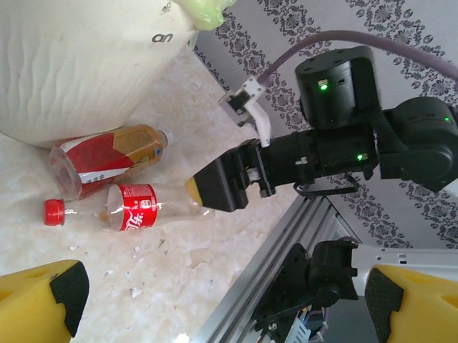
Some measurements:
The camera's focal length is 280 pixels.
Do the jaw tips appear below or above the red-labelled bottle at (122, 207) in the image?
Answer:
below
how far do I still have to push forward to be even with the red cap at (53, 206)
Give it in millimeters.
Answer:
196
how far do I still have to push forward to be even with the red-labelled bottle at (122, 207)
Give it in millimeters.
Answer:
226
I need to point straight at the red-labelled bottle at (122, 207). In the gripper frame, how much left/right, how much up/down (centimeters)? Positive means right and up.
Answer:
[-13.0, -11.9]
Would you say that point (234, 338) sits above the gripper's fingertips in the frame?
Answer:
no
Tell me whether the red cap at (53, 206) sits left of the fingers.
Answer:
yes
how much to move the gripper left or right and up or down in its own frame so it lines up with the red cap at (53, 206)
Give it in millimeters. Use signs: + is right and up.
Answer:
[-195, -100]
